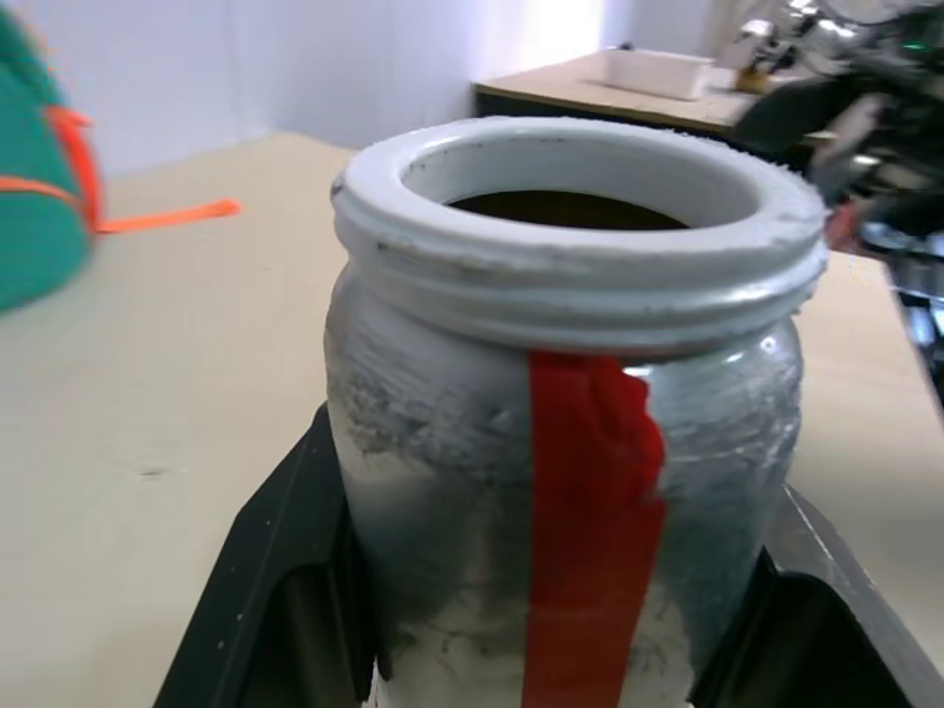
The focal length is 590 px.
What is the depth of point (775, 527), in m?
0.063
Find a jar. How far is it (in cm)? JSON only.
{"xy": [450, 294], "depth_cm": 5.2}
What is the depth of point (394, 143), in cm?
6.1
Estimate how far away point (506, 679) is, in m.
0.061
